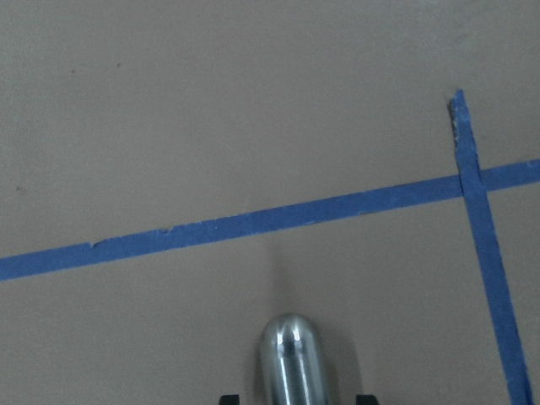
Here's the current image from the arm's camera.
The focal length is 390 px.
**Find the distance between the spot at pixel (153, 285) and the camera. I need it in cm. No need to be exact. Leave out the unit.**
17

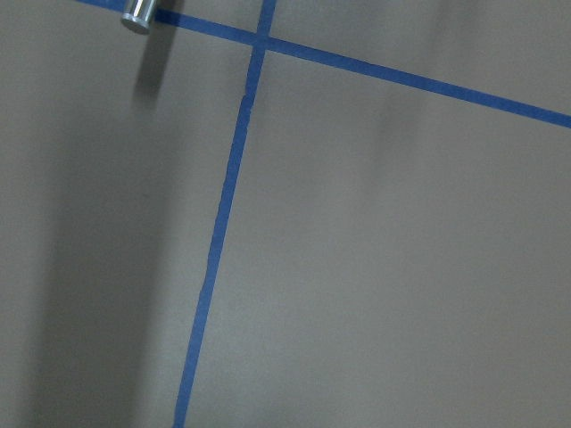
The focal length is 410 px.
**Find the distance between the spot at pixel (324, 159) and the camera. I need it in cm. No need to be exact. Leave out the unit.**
34

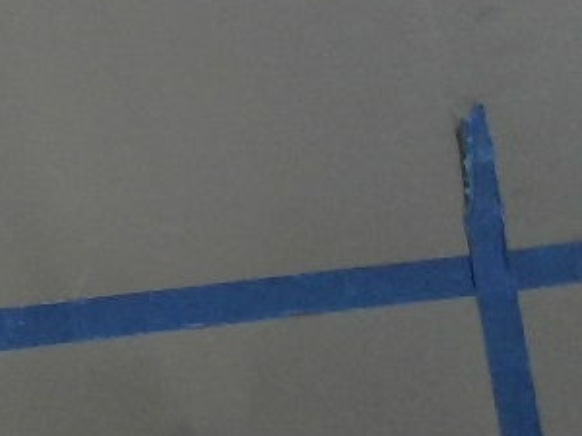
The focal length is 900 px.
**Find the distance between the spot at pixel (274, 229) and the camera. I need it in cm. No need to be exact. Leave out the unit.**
22

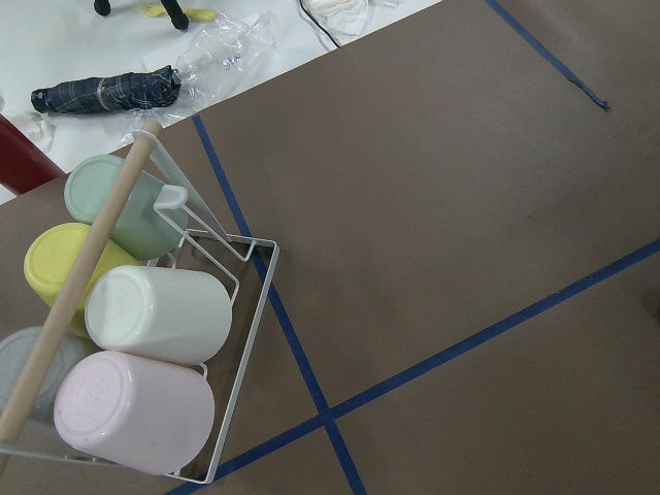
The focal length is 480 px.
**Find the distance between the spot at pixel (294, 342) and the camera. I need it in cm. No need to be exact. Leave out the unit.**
45

